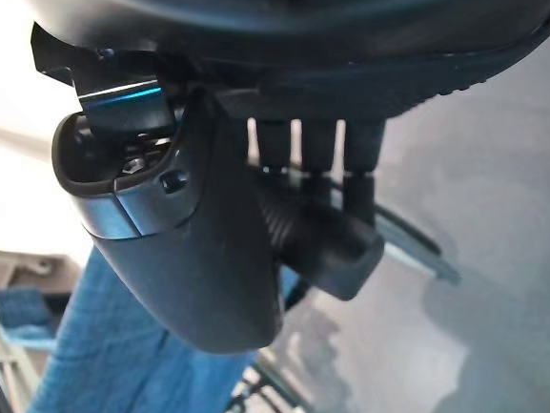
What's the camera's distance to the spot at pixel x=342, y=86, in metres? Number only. 0.074
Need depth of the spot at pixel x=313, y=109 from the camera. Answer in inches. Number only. 3.4
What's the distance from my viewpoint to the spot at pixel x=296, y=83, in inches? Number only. 2.8
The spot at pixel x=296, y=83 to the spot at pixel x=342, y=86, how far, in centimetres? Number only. 1.2
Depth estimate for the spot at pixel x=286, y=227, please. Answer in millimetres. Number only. 124
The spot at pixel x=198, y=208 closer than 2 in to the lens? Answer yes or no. No
